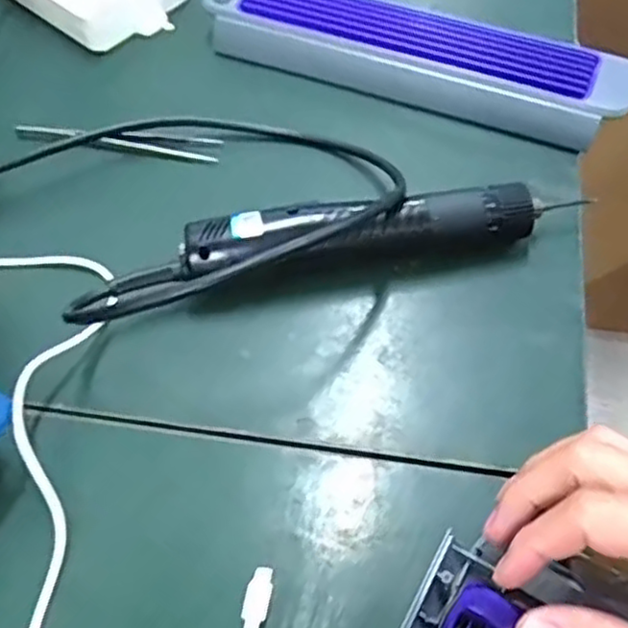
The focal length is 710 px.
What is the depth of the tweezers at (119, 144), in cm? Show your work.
Edge pixels: (15, 132), (213, 152)
Physical size across the view ≈ 12.8 cm
Apparent size = √((213 - 15)² + (152 - 132)²) = 199 px
Distance = focal length × physical size / apparent size = 710 × 12.8 / 199 = 45.7 cm
